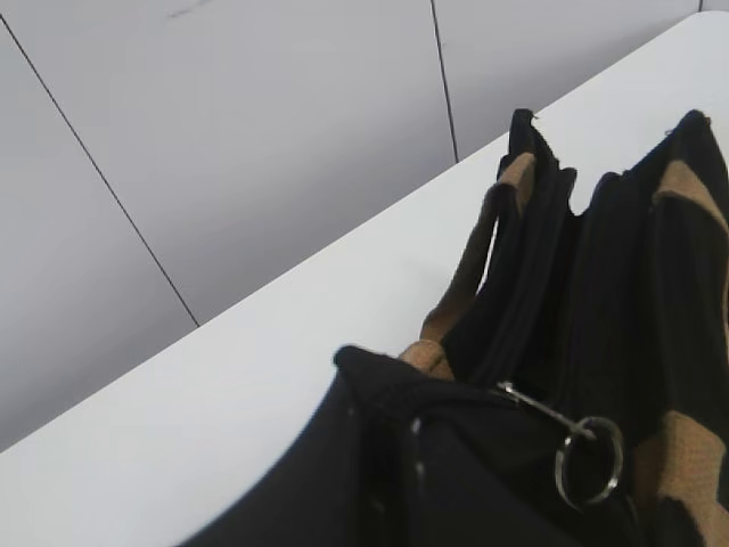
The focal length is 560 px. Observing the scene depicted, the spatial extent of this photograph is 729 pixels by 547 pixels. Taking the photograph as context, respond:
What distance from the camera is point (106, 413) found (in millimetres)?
474

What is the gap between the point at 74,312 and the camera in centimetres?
55.2

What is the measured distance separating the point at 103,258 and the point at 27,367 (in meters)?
0.13

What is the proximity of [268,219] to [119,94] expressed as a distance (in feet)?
0.66

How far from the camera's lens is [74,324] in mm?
556

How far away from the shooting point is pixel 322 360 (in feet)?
1.47

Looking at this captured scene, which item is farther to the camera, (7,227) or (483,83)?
(483,83)

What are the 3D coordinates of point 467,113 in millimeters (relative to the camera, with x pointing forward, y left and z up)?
(719, -127, 185)

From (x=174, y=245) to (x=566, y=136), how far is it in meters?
0.42

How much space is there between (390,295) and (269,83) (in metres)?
0.25

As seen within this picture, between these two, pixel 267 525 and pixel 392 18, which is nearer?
pixel 267 525

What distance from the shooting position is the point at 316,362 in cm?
44.9

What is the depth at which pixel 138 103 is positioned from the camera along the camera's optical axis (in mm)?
505

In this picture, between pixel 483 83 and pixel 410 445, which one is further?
pixel 483 83

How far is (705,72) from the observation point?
601 millimetres

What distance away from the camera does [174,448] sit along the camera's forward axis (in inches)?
16.78

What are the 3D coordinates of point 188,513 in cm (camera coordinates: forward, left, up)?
(38.4, 12.2, -17.4)

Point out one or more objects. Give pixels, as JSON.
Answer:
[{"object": "bag", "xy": [638, 285]}]
